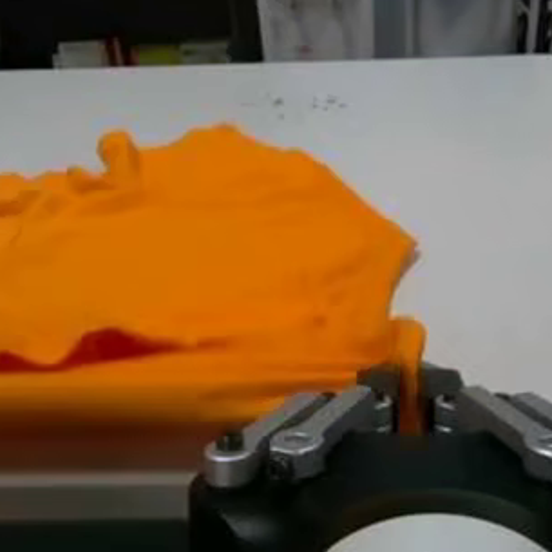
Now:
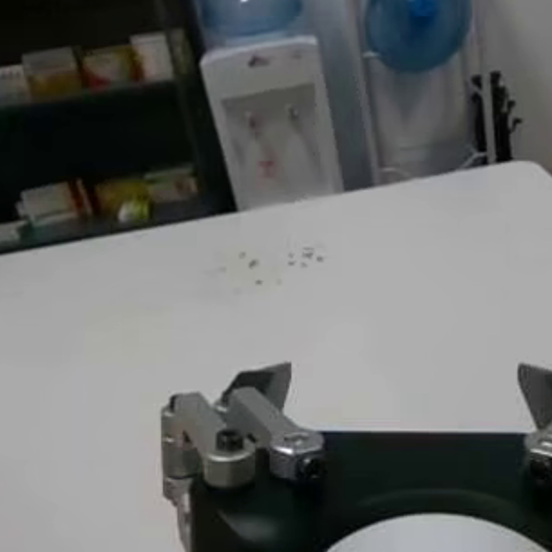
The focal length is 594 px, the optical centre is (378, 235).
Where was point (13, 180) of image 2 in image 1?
[52, 30]
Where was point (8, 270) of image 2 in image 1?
[45, 82]
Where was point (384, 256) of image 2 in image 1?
[404, 112]
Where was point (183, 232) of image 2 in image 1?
[215, 72]
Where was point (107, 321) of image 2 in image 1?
[136, 129]
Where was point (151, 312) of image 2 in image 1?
[177, 127]
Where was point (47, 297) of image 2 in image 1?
[81, 106]
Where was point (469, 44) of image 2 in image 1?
out of view
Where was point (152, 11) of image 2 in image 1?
out of view
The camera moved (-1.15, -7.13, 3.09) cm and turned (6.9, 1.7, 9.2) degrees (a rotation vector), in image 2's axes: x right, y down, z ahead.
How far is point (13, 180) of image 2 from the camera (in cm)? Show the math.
In image 1: (52, 30)
Lens distortion: small
With the camera's turn undone = (52, 30) rotated by (-6.9, -1.7, -9.2) degrees = (16, 159)
Disparity in y = 159 - 180 = -21 px
Pixels from centre = 159 - 235 = -76 px
Depth = (focal length · move down - pixels from centre · move ahead) / disparity = (594 · (-7.13) - (-76) · 3.09) / (-21) = (-4235.22 - (-234.84)) / (-21) = -4000.38 / (-21) = 190.5 cm
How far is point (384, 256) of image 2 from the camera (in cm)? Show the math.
In image 1: (404, 112)
Lens distortion: small
With the camera's turn undone = (404, 112) rotated by (-6.9, -1.7, -9.2) degrees = (372, 184)
Disparity in y = 184 - 256 = -72 px
Pixels from centre = 184 - 235 = -51 px
Depth = (focal length · move down - pixels from centre · move ahead) / disparity = (594 · (-7.13) - (-51) · 3.09) / (-72) = (-4235.22 - (-157.59)) / (-72) = -4077.63 / (-72) = 56.6 cm
